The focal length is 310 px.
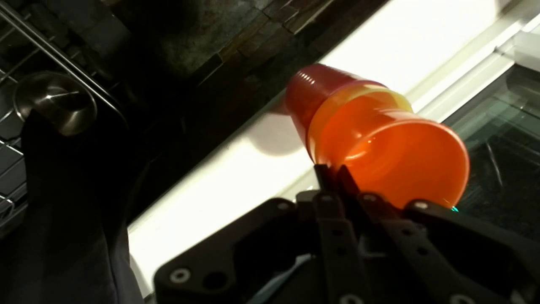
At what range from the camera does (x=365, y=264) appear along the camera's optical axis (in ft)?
0.30

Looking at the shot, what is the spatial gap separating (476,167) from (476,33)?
0.467ft

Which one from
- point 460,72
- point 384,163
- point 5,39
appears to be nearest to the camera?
point 384,163

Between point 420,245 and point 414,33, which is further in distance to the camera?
point 414,33

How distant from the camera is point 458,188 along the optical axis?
0.16m

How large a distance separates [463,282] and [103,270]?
0.31m

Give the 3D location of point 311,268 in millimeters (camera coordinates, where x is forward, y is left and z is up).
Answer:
(89, -11, -33)

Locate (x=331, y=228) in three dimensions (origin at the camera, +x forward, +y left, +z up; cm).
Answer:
(9.9, -1.9, -2.4)

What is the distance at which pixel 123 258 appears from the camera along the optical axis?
308 millimetres

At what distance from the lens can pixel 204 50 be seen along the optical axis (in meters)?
0.51

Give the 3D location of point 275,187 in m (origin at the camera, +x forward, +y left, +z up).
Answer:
(0.358, -0.004, -0.040)

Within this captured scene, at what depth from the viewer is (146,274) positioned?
36.6 centimetres

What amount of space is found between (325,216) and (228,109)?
29.2 centimetres

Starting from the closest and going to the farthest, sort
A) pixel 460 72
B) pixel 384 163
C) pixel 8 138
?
pixel 384 163 → pixel 460 72 → pixel 8 138

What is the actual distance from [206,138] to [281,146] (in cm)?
9.7

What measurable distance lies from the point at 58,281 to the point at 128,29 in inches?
13.09

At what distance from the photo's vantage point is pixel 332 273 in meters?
0.08

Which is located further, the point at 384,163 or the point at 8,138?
the point at 8,138

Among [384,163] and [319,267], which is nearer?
[319,267]

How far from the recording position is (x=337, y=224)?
102mm

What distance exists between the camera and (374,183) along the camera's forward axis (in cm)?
18.5

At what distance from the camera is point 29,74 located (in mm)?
380

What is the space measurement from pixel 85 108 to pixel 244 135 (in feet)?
0.81
